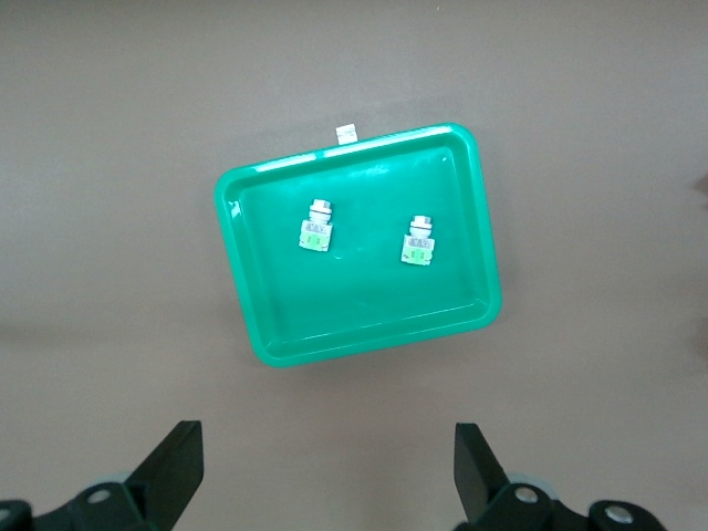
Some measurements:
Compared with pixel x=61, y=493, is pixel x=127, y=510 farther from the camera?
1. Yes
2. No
2. No

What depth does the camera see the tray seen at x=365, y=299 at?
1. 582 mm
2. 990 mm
1. 582 mm

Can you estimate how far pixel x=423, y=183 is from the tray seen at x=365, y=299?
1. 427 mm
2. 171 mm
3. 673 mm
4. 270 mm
2. 171 mm

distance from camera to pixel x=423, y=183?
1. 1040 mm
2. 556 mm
2. 556 mm

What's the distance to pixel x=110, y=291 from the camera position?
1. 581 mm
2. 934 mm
1. 581 mm

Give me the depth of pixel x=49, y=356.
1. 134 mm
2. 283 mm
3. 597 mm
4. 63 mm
3. 597 mm

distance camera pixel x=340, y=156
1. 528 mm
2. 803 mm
1. 528 mm

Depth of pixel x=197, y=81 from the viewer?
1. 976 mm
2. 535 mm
2. 535 mm

